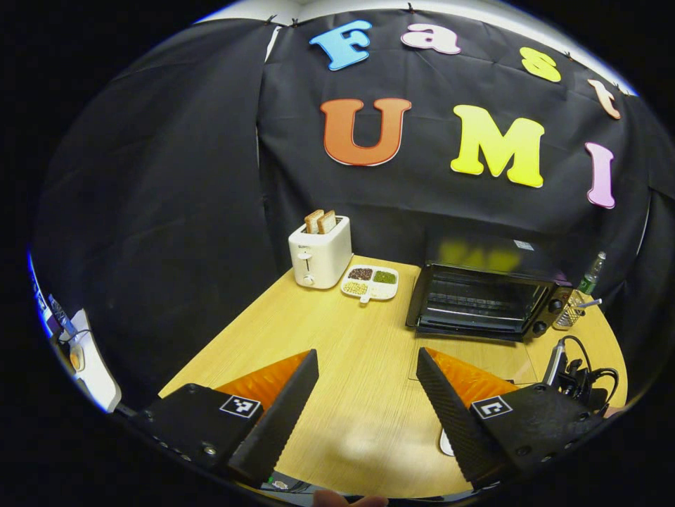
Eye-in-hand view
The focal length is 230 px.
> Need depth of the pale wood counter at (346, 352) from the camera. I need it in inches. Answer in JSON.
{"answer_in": 16.6}
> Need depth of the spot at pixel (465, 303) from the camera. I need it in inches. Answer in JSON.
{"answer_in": 18.4}
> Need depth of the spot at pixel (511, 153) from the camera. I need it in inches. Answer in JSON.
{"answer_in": 20.9}
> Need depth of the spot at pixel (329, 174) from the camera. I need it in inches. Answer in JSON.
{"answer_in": 30.1}
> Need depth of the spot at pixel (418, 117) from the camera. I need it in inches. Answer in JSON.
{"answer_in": 23.6}
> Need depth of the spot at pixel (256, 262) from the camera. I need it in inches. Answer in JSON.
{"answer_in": 35.7}
